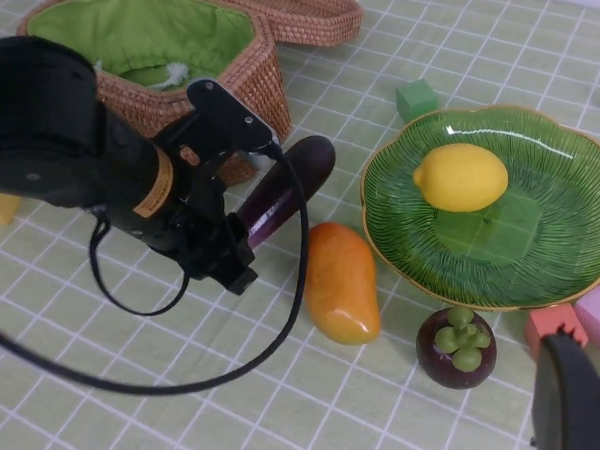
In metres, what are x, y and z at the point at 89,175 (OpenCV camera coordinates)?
(-0.113, -0.027, 0.350)

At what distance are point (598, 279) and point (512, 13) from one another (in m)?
0.45

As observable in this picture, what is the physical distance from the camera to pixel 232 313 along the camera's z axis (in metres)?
0.57

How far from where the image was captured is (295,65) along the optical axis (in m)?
0.79

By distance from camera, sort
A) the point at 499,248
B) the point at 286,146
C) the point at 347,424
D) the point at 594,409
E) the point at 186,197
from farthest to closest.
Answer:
the point at 286,146 > the point at 499,248 > the point at 347,424 > the point at 186,197 > the point at 594,409

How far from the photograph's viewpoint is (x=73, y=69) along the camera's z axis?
1.122ft

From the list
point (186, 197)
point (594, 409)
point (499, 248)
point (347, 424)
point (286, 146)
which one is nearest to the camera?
point (594, 409)

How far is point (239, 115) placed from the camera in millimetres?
438

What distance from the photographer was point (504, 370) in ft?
1.63

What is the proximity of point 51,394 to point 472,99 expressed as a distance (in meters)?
0.53

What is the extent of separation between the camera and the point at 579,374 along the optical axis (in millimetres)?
90

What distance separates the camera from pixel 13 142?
12.45 inches

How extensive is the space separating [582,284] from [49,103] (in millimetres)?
422

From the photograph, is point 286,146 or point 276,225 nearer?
point 276,225

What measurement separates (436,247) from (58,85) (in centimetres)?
36.8

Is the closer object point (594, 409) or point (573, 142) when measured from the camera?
point (594, 409)

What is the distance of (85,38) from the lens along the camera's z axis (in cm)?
67.3

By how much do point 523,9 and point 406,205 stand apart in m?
0.38

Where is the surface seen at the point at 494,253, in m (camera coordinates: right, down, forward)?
(0.184, 0.027, 0.568)

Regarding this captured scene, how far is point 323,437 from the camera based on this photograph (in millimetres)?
488

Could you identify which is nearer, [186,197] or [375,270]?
[186,197]

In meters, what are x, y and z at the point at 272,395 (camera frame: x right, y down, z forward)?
(-0.023, 0.142, 0.518)

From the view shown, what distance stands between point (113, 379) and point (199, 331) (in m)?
0.08
